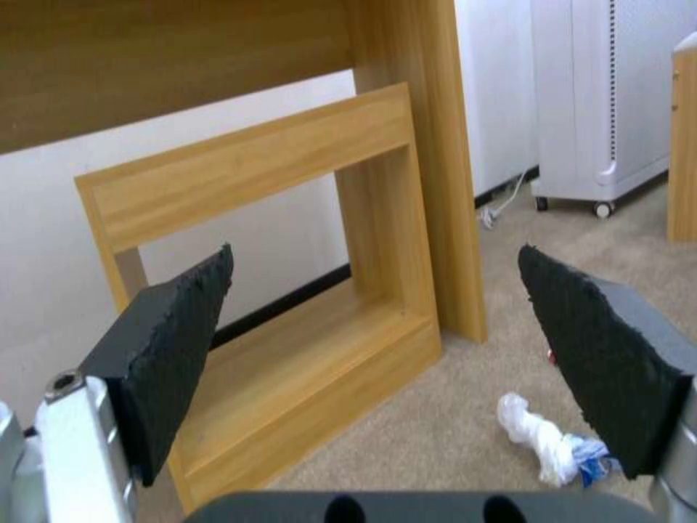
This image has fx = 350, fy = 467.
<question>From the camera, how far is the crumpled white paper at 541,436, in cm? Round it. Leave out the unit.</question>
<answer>53</answer>
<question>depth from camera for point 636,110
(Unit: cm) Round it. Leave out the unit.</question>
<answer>122</answer>
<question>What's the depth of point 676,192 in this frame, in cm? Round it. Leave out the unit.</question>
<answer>98</answer>
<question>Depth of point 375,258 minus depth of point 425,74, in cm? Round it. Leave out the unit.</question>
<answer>20</answer>
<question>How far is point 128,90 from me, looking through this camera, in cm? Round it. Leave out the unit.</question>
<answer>76</answer>
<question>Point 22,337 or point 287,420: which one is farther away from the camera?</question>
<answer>point 22,337</answer>
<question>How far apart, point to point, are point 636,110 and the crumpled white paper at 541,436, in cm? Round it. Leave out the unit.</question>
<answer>115</answer>
